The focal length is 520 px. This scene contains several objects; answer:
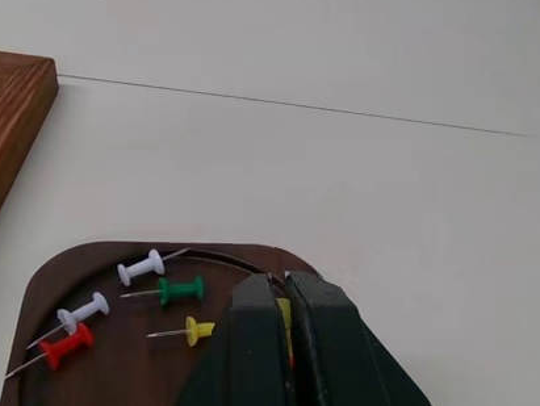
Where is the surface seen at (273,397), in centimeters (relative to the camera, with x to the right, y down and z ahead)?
(0.0, 2.4, 6.1)

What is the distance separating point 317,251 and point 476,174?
0.306 ft

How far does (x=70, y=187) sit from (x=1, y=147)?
26 millimetres

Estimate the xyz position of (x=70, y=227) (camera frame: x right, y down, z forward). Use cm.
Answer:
(-6.7, 0.8, 16.8)

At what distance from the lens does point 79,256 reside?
148 mm

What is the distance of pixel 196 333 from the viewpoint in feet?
0.451

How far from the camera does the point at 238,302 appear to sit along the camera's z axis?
3.13 inches

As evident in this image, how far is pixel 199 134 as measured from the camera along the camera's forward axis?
0.709 feet

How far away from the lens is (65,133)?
0.657 feet

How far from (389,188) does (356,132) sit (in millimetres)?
37

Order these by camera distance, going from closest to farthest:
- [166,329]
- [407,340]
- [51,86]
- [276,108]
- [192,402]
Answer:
1. [192,402]
2. [166,329]
3. [407,340]
4. [51,86]
5. [276,108]

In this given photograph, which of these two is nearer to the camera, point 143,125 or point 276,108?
point 143,125

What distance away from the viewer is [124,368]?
12.8 cm

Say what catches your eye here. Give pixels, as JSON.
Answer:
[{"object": "yellow pushpin", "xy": [285, 313]}]

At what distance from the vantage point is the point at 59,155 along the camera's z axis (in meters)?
0.191

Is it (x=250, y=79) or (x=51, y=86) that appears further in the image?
(x=250, y=79)

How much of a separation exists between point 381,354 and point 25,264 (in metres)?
0.124

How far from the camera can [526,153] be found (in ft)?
0.831
